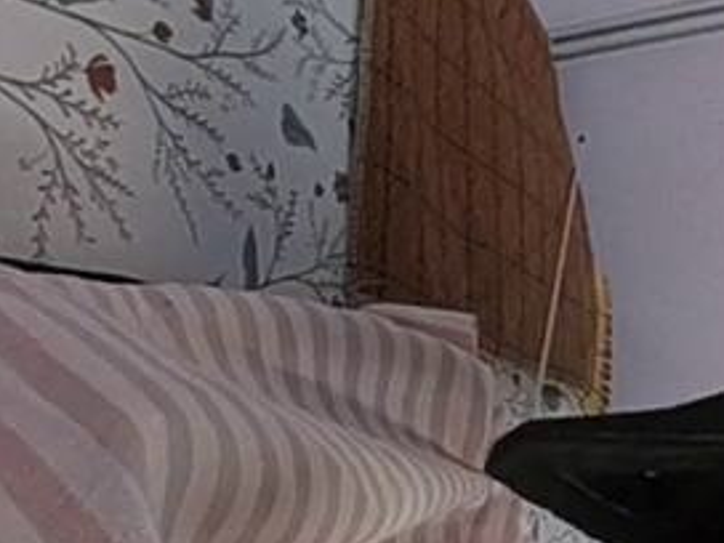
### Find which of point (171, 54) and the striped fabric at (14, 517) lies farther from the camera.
point (171, 54)

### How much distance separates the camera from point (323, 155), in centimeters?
42.4 centimeters

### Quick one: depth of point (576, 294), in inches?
25.8 inches

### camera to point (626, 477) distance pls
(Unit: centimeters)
19.8 centimeters

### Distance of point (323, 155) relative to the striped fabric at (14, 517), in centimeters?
26.9 centimeters

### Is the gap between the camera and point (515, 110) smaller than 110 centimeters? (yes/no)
yes

